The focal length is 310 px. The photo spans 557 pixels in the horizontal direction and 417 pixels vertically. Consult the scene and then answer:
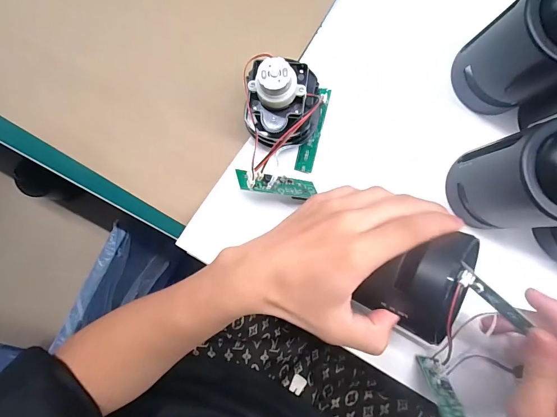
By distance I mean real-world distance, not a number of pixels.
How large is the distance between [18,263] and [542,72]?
0.958m

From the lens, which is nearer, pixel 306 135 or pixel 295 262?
pixel 295 262

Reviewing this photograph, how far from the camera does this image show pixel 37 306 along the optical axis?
0.753m

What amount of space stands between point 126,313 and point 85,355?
1.70 inches

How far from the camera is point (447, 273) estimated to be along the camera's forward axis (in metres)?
0.185

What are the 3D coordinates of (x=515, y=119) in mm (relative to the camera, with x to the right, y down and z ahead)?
(235, -89, 312)

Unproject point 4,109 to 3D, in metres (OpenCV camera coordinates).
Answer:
(-0.250, -0.091, 0.287)

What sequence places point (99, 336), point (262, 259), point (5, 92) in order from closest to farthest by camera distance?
1. point (262, 259)
2. point (99, 336)
3. point (5, 92)

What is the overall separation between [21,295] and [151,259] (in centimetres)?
41.4

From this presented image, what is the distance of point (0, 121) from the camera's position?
11.12 inches

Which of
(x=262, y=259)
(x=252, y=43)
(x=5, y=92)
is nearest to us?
(x=262, y=259)

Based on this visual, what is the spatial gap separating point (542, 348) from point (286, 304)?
0.522 ft

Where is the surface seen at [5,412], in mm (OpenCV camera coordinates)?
(-175, 131, 201)

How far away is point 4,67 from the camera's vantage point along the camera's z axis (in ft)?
0.949

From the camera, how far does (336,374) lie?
39.0 cm

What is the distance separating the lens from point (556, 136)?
207 mm

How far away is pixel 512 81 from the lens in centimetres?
26.9

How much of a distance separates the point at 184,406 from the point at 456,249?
29.7cm

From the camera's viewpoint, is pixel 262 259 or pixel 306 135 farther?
pixel 306 135

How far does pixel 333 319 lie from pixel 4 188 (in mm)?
789

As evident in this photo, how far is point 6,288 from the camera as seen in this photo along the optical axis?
71.6cm

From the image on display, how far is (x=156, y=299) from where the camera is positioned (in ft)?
0.796

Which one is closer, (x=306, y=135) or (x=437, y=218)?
(x=437, y=218)
